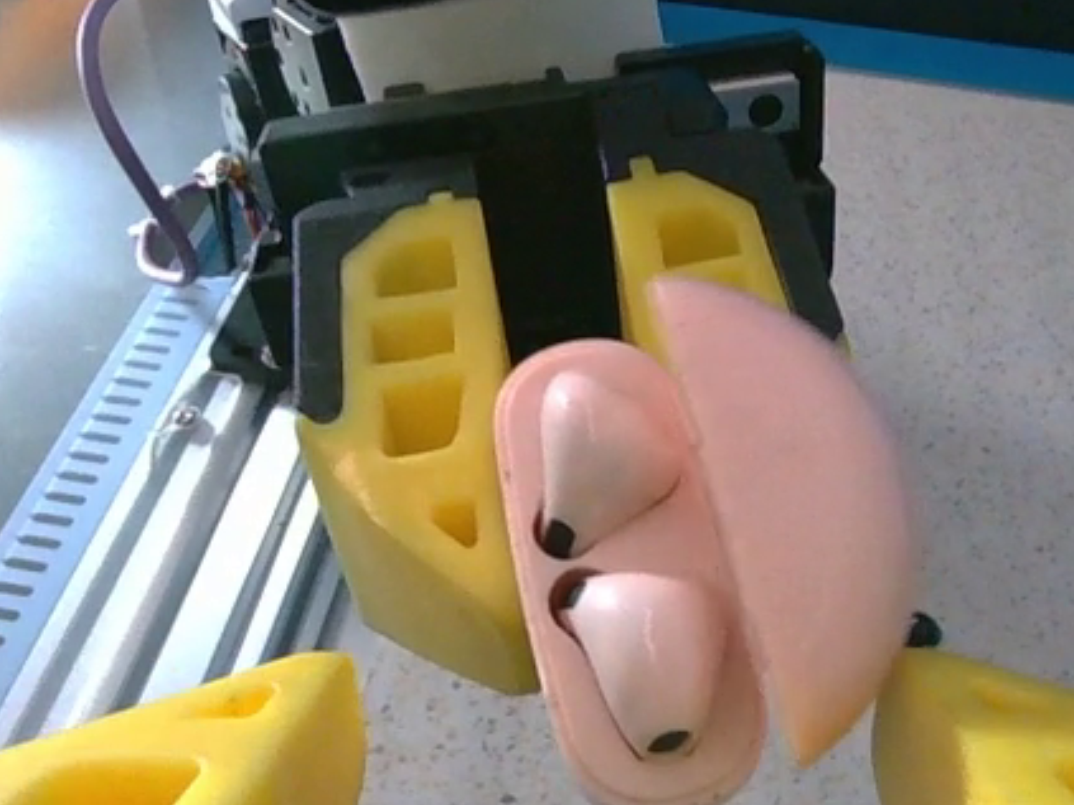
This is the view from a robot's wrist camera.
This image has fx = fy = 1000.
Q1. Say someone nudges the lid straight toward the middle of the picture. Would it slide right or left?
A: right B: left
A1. B: left

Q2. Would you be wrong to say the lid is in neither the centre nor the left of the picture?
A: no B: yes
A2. A: no

